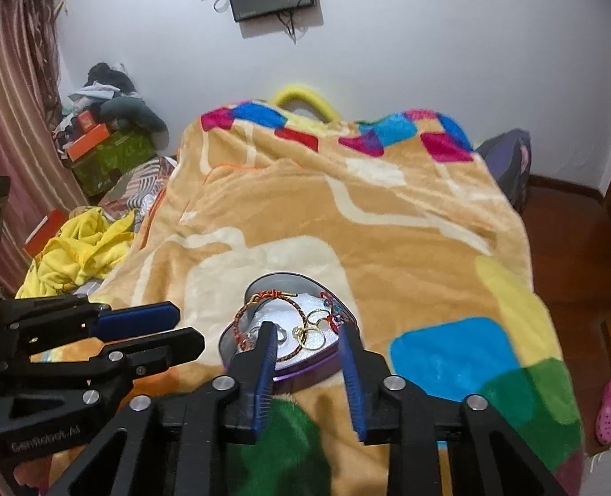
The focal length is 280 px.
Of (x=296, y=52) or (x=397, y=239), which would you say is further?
(x=296, y=52)

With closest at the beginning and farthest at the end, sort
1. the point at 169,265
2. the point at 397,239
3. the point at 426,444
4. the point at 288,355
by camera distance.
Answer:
the point at 426,444
the point at 288,355
the point at 397,239
the point at 169,265

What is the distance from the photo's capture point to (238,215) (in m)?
0.338

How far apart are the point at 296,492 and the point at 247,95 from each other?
1.606 metres

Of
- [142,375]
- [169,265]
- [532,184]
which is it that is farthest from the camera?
[532,184]

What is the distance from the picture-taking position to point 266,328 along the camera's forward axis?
11.3cm

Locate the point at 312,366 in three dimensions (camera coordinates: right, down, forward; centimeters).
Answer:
(0.5, 7.9, 17.2)

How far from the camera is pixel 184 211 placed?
1.730ft

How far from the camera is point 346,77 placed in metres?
1.179

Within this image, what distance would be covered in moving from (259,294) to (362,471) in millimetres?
156

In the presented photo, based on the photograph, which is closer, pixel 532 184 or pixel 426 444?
pixel 426 444

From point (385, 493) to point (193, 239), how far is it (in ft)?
1.105

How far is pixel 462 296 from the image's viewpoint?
20.9 centimetres

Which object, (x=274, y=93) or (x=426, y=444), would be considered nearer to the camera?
(x=426, y=444)

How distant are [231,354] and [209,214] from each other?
232 mm

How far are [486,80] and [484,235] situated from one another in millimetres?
1192

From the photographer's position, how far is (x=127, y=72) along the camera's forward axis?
4.112 ft

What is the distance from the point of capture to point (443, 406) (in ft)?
0.215

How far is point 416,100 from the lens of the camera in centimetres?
117.3

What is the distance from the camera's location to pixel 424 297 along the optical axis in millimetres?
219

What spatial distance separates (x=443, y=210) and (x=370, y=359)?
41.6 cm

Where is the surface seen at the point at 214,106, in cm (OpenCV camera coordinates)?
(-53.2, -84.0, 140.8)

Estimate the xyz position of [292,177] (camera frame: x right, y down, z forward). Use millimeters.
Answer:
(-18, -95, 364)
